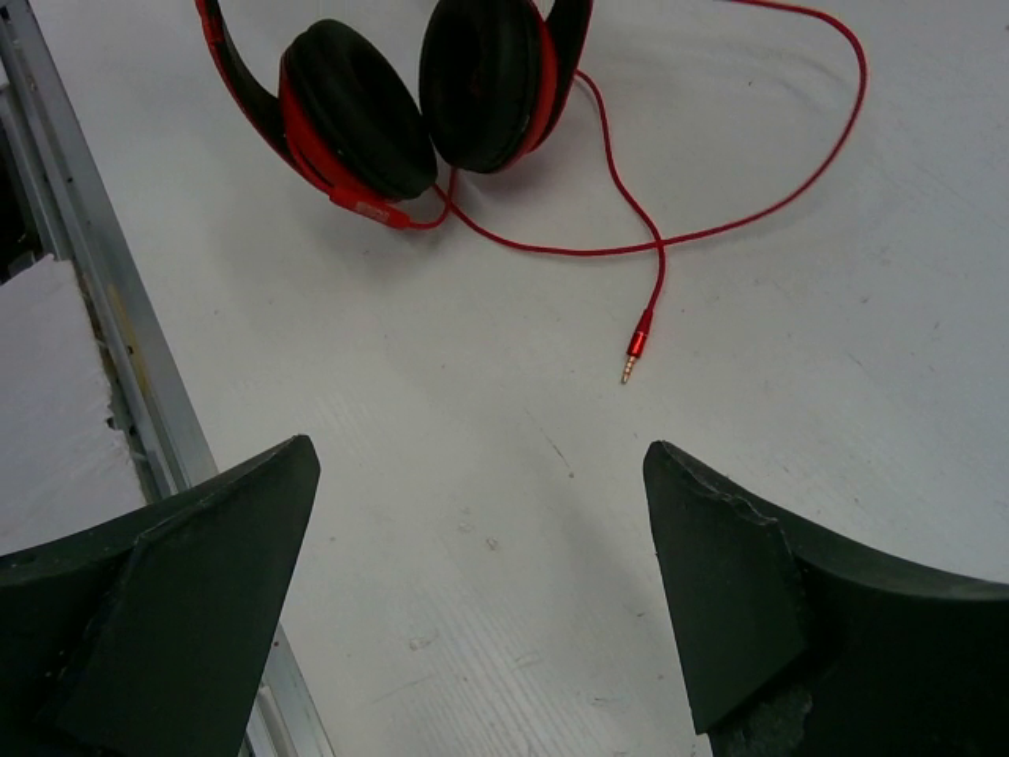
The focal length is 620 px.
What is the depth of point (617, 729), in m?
0.243
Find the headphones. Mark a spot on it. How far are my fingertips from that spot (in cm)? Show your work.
Where the fingertips would meet: pixel (478, 456), depth ≈ 14.9 cm
Headphones: pixel (344, 122), depth ≈ 27.6 cm
Ahead = object depth - fingertip depth = 27.6 - 14.9 = 12.7 cm
Right of the fingertips ≈ -6.6 cm
Down from the fingertips ≈ -13.6 cm
Straight-line distance = √(ahead² + right² + down²) = √(12.7² + (-6.6)² + (-13.6)²) = 19.7 cm
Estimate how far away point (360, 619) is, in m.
0.285
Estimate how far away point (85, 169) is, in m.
0.483
